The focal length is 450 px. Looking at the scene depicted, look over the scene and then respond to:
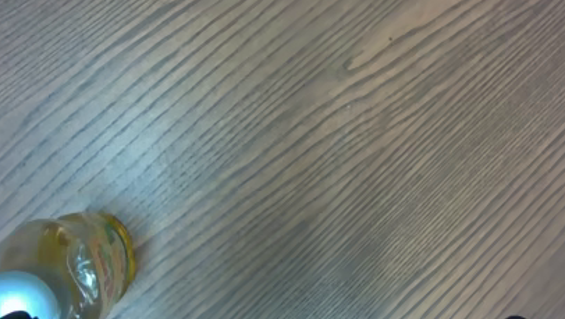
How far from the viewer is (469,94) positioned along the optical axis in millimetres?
384

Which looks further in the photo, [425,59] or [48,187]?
[425,59]

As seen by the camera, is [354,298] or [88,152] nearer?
[88,152]

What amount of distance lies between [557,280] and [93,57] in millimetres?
417

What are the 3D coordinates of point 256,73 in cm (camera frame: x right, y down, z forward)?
(-2.0, -6.6, 34.8)

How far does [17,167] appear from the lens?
0.31 m

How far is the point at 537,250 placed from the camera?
383 mm

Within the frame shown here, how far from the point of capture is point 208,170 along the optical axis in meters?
0.33

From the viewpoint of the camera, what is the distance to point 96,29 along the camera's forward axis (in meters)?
0.33

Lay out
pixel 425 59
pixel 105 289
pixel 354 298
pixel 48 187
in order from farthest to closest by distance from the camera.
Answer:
pixel 425 59 → pixel 354 298 → pixel 48 187 → pixel 105 289

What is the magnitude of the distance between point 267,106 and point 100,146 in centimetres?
12.5

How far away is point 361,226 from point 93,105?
0.22 meters

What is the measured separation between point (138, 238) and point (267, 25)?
18.7cm

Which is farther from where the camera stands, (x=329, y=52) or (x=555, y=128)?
(x=555, y=128)

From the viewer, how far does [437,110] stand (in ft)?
1.23

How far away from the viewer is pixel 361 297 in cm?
34.9

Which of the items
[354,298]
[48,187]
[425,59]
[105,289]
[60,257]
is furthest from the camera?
[425,59]

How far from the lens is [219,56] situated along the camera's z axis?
34.3 cm

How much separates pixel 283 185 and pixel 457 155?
150 millimetres

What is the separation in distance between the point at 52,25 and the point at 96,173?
0.11 m

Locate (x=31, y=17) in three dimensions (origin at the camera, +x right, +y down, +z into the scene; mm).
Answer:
(-178, -100, 318)

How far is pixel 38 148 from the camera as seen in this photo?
0.31 metres

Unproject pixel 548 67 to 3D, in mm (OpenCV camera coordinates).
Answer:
(236, -81, 402)
